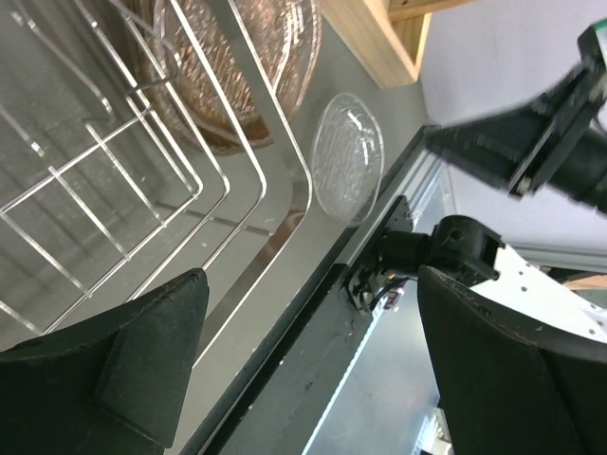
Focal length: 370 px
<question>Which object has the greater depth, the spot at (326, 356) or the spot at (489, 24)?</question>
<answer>the spot at (489, 24)</answer>
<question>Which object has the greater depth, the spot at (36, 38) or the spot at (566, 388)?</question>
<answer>the spot at (36, 38)</answer>
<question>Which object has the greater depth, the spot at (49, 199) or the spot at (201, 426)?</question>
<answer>the spot at (201, 426)</answer>
